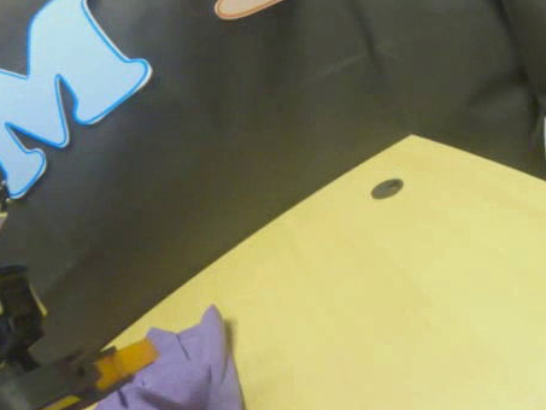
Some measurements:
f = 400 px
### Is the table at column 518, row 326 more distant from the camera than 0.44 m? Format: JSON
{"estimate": false}

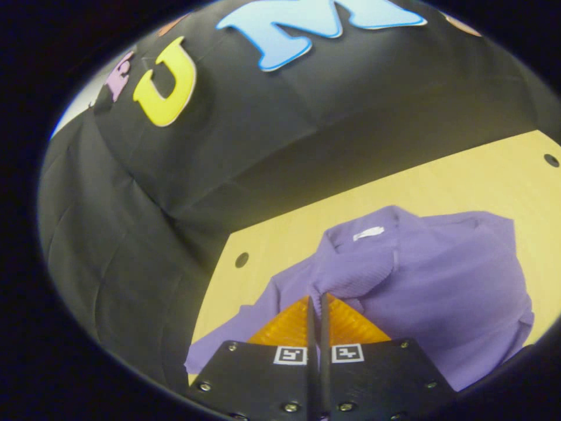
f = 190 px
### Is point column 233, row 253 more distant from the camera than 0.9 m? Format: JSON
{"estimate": false}

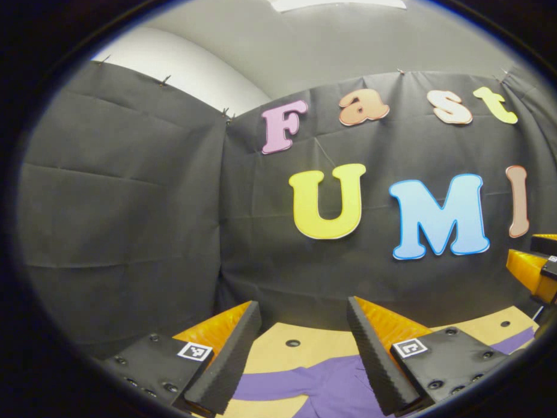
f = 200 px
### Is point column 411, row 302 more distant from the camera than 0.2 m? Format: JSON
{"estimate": true}

